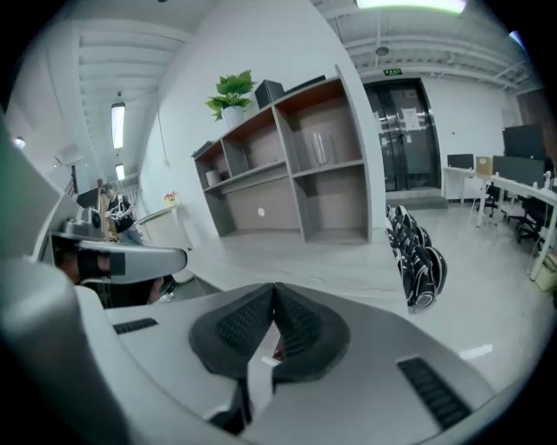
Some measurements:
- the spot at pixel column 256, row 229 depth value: 85.5 centimeters
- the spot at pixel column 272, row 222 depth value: 76.9 centimeters
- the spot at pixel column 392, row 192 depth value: 227.3 centimeters
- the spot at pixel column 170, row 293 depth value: 93.7 centimeters
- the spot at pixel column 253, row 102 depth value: 53.5 centimeters
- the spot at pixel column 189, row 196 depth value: 122.8 centimeters
